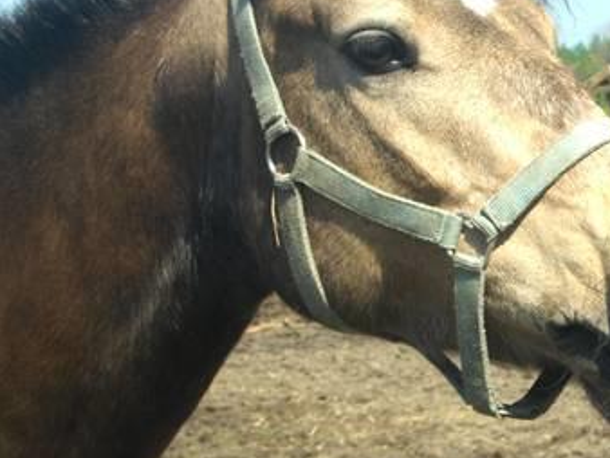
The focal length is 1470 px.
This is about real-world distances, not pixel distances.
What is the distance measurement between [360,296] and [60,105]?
0.72 meters

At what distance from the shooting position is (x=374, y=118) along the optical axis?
2.48 meters

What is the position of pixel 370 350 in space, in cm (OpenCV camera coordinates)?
(47, 87, 1057)

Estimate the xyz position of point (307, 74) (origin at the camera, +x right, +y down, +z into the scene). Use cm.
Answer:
(0, -27, 255)

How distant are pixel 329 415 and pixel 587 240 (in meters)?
6.47

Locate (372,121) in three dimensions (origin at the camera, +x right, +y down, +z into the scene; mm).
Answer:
(115, -182, 2478)

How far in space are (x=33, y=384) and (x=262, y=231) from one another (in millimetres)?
516

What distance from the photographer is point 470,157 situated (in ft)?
7.86

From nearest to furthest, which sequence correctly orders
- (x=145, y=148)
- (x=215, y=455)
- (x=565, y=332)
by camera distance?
(x=565, y=332), (x=145, y=148), (x=215, y=455)

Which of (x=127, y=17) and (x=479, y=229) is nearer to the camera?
(x=479, y=229)

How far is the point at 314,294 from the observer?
100 inches

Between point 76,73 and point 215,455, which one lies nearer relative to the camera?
point 76,73

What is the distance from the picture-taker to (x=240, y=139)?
8.61 feet

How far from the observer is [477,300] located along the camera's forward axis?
2.38 metres

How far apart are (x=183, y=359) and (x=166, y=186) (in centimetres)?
32

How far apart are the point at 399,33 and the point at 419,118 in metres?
0.15

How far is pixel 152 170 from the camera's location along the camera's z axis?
2.69 m

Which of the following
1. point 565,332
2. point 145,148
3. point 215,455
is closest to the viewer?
point 565,332

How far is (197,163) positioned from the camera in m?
2.68

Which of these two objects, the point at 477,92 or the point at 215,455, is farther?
the point at 215,455

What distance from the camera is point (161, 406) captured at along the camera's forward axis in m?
2.74

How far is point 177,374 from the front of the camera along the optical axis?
274cm

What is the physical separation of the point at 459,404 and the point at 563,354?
643 centimetres
